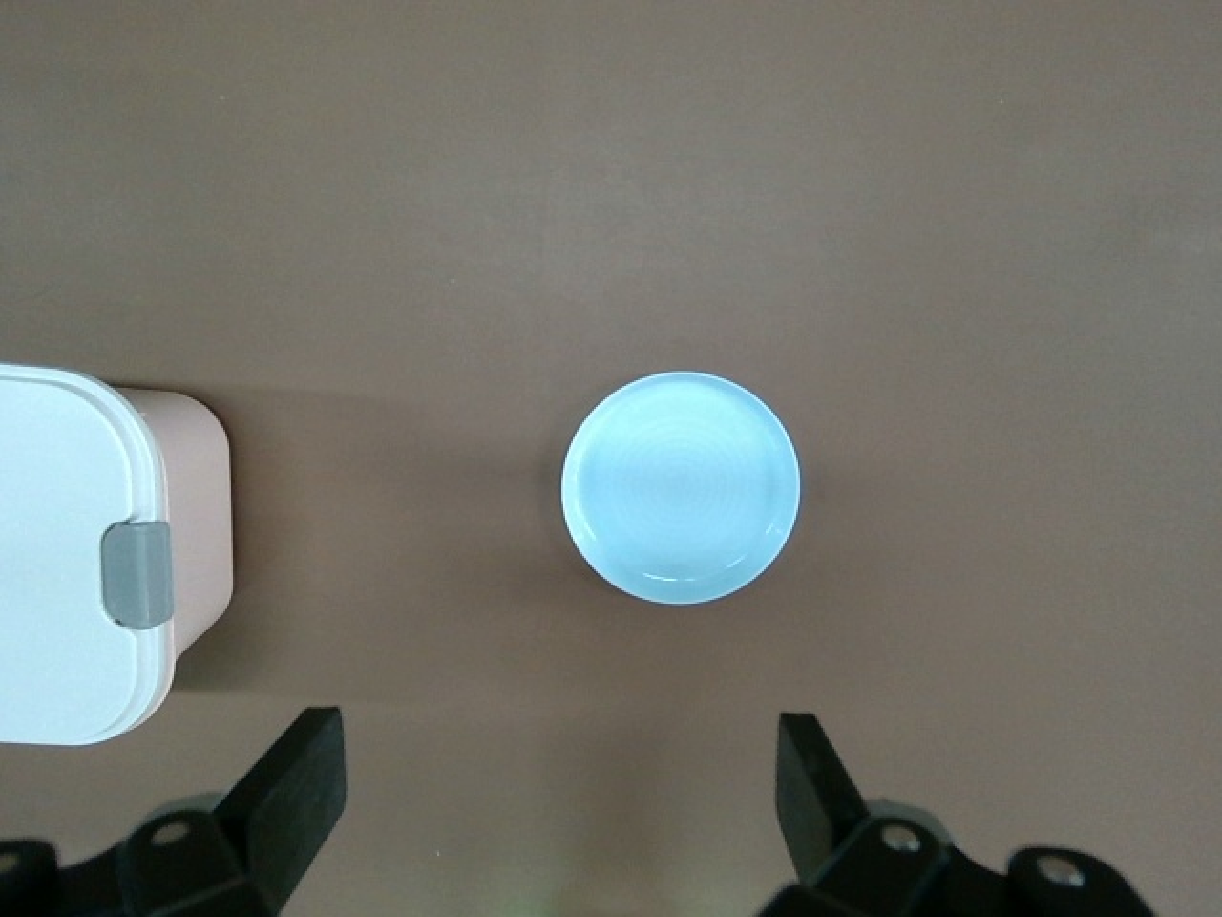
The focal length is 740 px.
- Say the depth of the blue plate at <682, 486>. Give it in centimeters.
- About 58.7 cm
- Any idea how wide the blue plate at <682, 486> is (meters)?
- About 0.185 m
